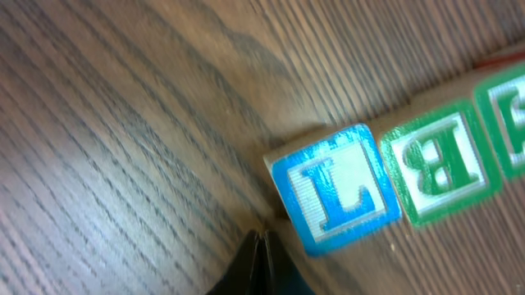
Prompt: Estimate the camera's range to the green-printed block @ 440,162. Round it. Tell me briefly.
Response: Approximately 7 cm.

Prompt: Can you estimate how wide the blue-faced block @ 330,177 actually is? Round it. Tell me briefly.
Response: 3 cm, roughly.

Prompt: will need to grip the green-printed block @ 440,162, how wide is it
Round it. Tell me briefly.
Response: Close to 3 cm.

